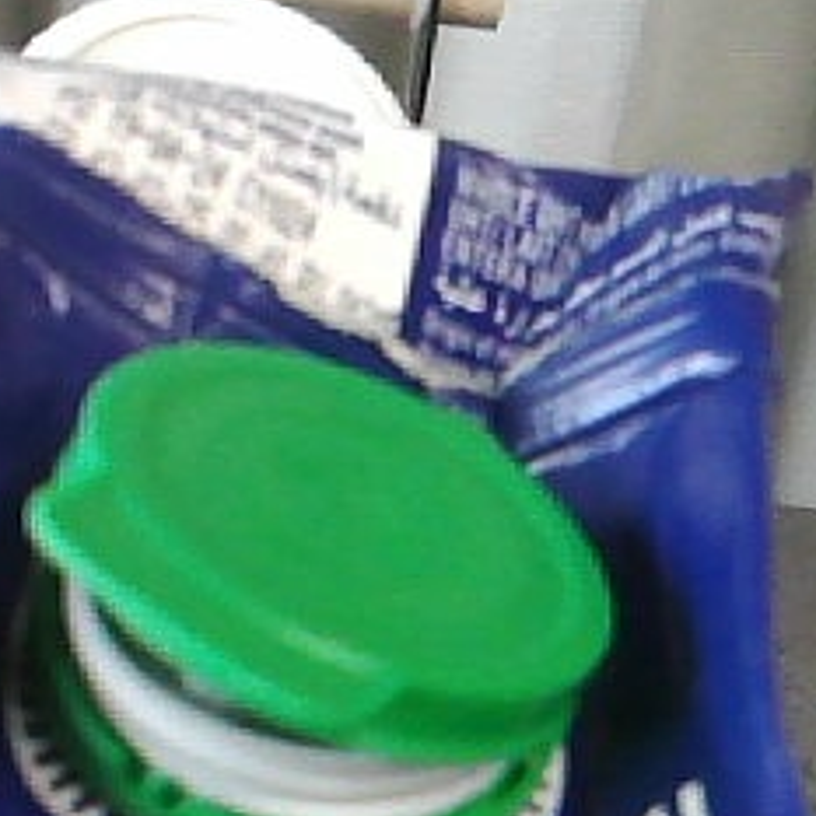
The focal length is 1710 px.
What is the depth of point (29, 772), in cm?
7.4
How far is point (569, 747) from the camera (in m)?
0.086
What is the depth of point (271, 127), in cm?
9.2
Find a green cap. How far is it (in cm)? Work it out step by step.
Pixel: (302, 530)
Edge pixels: (78, 432), (591, 675)
Apparent size = √((591 - 78)² + (675 - 432)²) = 568 px
Real size ≈ 2.5 cm
Depth = focal length × real size / apparent size = 1710 × 2.5 / 568 = 7.5 cm
